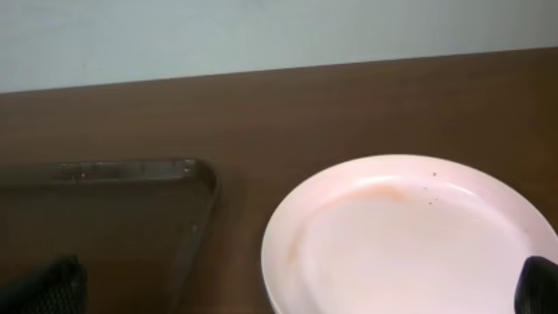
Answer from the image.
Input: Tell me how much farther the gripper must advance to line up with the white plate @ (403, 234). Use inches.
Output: Approximately 7.4 in
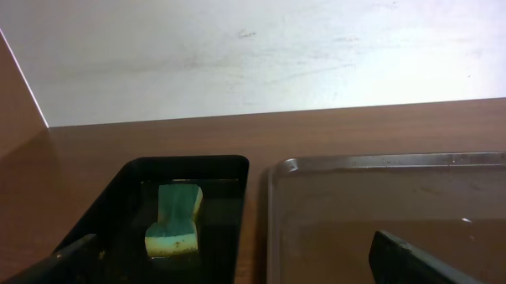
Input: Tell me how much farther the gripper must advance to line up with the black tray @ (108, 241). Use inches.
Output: Approximately 6.9 in
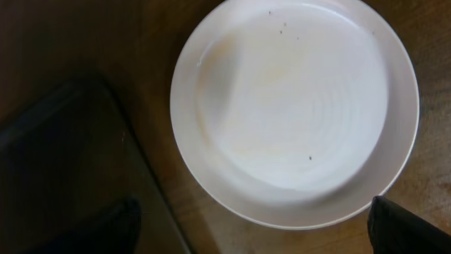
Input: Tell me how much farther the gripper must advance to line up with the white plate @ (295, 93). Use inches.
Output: Approximately 5.6 in
